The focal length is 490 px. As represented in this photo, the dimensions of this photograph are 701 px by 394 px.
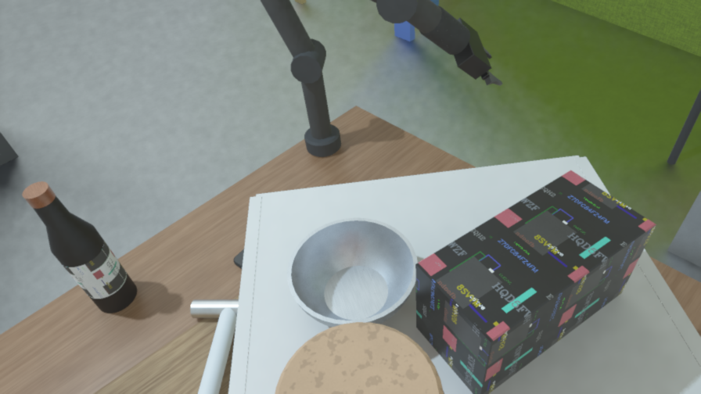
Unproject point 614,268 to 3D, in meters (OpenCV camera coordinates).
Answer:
(0.166, 0.045, 0.309)

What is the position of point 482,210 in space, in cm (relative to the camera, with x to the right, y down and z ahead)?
(11.5, 1.2, 42.8)

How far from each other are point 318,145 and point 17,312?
131.9 centimetres

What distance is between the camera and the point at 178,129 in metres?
2.249

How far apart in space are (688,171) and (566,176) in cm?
175.7

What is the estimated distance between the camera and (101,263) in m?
0.678

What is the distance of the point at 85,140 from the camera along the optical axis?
2.262m

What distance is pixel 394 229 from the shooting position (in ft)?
1.229

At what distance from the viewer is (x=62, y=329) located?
728mm

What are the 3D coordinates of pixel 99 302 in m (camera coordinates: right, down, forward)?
(-0.366, 0.154, 0.718)

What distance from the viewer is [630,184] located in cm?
173.2

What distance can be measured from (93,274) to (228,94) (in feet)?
6.091

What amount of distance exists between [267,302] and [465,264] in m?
0.165

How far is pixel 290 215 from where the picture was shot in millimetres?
447

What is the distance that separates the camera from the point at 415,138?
3.146ft

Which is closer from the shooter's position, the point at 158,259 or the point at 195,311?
the point at 195,311

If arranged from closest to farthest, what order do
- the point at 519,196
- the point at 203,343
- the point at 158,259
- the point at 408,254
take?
the point at 408,254 → the point at 519,196 → the point at 203,343 → the point at 158,259

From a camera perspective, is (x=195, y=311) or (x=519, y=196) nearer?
(x=519, y=196)

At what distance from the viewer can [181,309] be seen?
73.1 cm

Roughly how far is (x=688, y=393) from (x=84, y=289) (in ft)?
2.320

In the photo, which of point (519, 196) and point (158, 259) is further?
point (158, 259)

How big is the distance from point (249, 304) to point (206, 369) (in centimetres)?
30.6

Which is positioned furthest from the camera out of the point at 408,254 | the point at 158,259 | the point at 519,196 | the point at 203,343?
the point at 158,259
